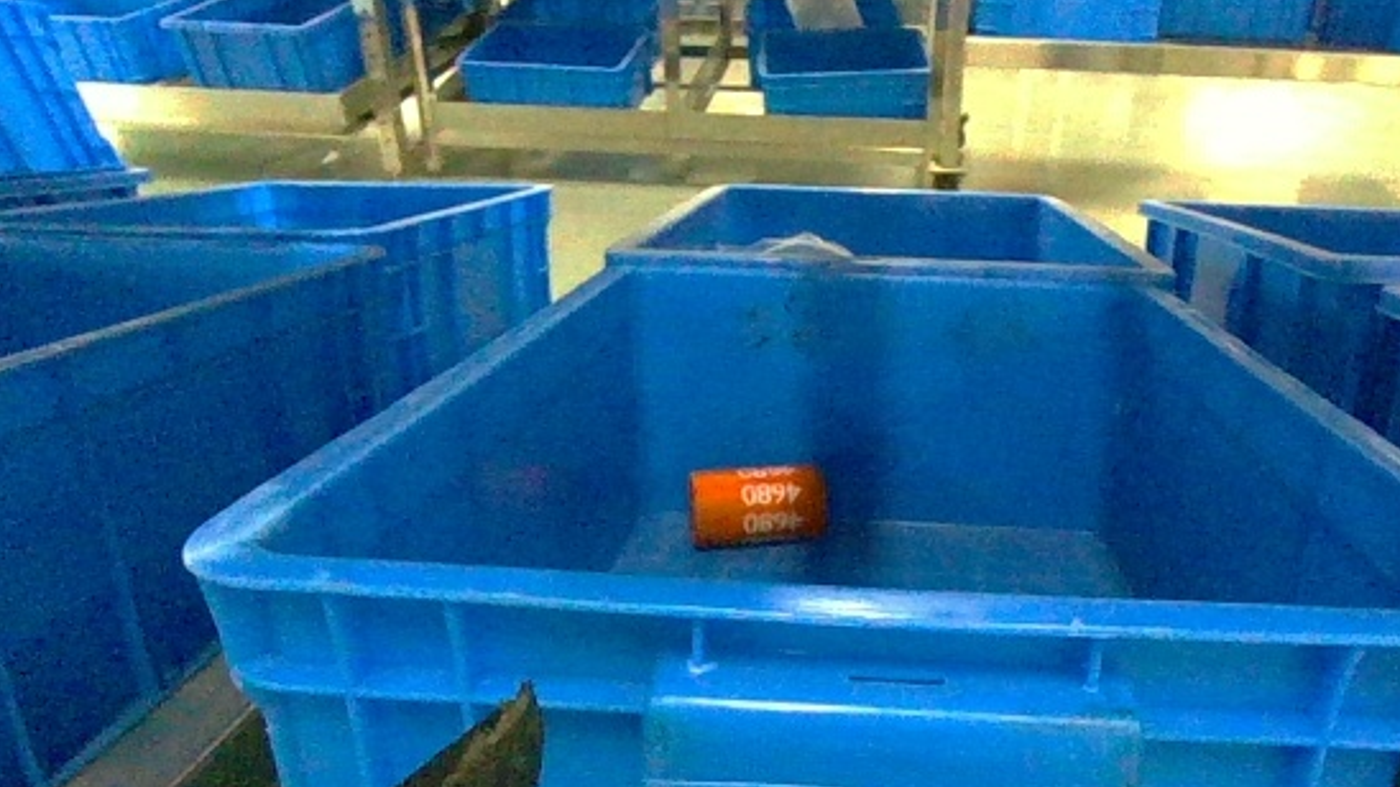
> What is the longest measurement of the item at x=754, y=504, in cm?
Approx. 8.3 cm.
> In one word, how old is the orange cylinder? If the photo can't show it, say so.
Unknown
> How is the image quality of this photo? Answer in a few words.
Grainy, with some overexposed areas
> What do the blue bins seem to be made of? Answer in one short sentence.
They seem to be made of plastic.
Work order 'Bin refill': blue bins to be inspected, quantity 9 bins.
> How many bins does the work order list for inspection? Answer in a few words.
9 bins
